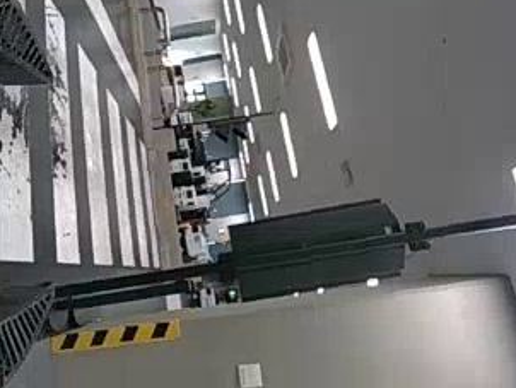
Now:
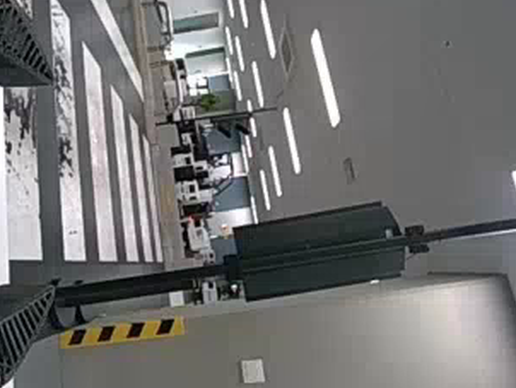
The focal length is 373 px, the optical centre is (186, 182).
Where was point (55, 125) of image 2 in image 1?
[49, 125]
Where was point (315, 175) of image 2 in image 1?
[313, 178]
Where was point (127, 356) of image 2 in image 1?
[121, 360]
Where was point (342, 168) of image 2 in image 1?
[340, 171]
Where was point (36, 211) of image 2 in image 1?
[28, 211]
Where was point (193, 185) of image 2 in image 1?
[191, 190]
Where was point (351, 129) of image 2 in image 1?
[349, 131]
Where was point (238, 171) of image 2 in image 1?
[235, 177]
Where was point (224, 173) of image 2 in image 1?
[222, 179]
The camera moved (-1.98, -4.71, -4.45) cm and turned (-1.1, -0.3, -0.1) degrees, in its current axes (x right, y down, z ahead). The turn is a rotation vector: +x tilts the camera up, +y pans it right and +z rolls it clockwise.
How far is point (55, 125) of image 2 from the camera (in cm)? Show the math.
Match in image 1: (49, 125)
Lens distortion: small
Corrected for the turn = (49, 125) rotated by (1.1, 0.3, 0.1) degrees = (51, 118)
Disparity in y = 118 - 125 = -7 px, too small to triangulate
Depth by eye ≈ 283.3 cm
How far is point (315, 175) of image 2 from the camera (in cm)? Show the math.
Match in image 1: (313, 178)
Lens distortion: small
Corrected for the turn = (313, 178) rotated by (1.1, 0.3, 0.1) degrees = (315, 171)
Disparity in y = 171 - 175 = -4 px, too small to triangulate
Depth by eye ≈ 593.7 cm
